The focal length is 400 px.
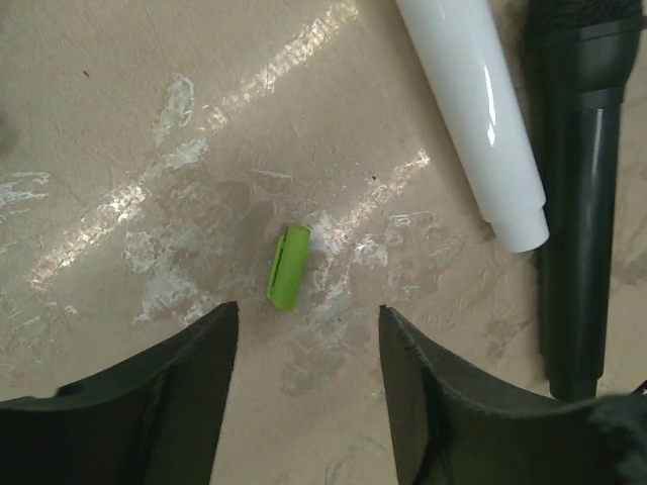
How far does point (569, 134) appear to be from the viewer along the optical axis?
0.183 m

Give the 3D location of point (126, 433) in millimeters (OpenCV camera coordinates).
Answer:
(-35, 32, 66)

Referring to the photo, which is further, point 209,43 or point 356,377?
point 356,377

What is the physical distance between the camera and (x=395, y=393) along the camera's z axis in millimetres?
114

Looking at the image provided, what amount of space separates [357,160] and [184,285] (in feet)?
0.345

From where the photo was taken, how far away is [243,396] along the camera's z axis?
213 millimetres

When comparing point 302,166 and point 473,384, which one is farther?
point 302,166

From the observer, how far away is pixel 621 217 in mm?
238

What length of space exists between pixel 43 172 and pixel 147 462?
0.149 meters

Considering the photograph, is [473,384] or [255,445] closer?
[473,384]

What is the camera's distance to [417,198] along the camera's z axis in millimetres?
207

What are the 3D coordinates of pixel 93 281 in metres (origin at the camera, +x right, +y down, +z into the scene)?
(-0.111, 0.017, 0.183)

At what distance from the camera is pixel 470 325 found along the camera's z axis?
233mm

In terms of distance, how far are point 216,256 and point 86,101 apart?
0.284ft

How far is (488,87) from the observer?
16.9cm

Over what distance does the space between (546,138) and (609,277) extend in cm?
8.3

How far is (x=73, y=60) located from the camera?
0.530 feet

